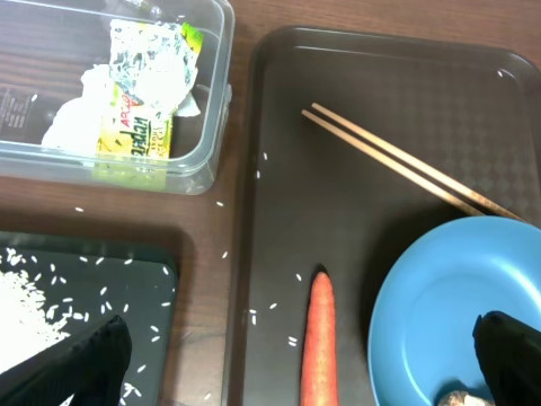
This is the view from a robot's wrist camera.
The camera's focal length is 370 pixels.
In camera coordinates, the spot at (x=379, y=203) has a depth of 32.1 cm.
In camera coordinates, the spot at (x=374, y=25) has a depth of 37.4 cm.
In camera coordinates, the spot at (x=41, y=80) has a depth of 34.3 cm.
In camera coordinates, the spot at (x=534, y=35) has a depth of 37.7 cm.
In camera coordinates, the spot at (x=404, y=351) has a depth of 28.4 cm.
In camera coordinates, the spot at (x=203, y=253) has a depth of 31.0 cm.
